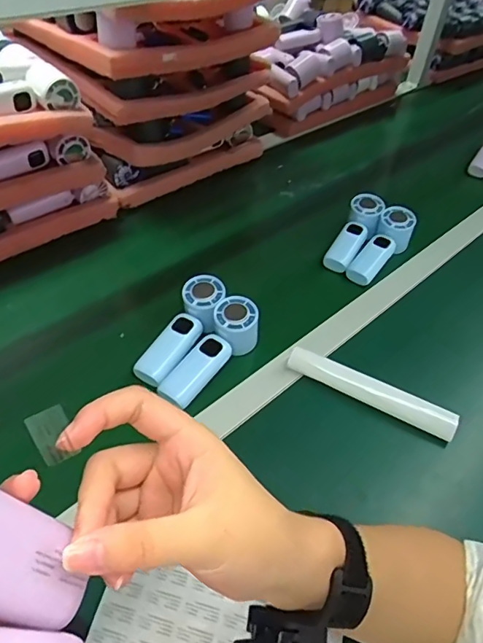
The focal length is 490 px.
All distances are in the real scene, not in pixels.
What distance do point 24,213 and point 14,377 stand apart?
0.792 feet

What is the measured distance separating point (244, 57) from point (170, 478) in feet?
2.595

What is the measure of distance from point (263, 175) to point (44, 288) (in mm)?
566

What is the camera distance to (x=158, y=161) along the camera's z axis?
0.838 m

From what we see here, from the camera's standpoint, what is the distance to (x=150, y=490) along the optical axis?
0.817 feet

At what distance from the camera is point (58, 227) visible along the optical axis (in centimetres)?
73.5

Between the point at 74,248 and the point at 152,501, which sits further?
the point at 74,248

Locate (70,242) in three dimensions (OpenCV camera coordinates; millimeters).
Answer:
(-264, -122, 757)

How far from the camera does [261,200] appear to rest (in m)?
1.119

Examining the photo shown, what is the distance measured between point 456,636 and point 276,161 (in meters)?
0.900

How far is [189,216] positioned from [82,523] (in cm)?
79.9

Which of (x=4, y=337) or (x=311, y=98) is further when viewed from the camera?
(x=311, y=98)

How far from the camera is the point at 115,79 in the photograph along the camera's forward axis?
0.672 meters

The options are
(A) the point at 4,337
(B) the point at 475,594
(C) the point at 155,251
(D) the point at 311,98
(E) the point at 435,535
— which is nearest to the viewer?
(B) the point at 475,594

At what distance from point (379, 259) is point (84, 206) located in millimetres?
457

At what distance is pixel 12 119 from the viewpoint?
0.615 m

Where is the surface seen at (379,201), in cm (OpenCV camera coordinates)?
(21.5, -18.7, 76.4)

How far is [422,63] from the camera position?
1.240 m

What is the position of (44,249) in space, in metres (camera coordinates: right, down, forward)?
(-0.300, -0.109, 0.745)

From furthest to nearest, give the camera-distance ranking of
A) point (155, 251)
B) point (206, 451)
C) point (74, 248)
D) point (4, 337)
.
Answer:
point (155, 251), point (74, 248), point (4, 337), point (206, 451)

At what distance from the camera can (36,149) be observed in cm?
67.4

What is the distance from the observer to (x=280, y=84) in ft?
3.077
